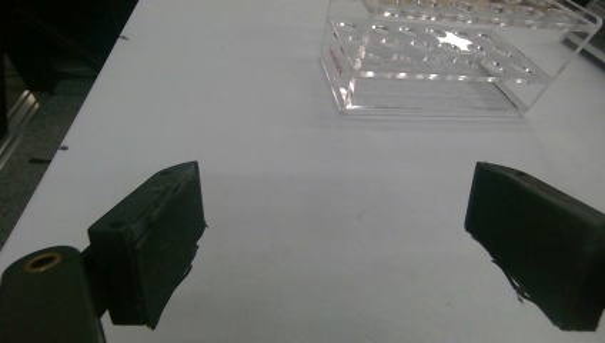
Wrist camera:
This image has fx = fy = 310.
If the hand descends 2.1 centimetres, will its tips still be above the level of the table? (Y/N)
Y.
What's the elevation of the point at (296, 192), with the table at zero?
It's 0.0 centimetres up.
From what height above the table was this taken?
The camera is at 12.8 centimetres.
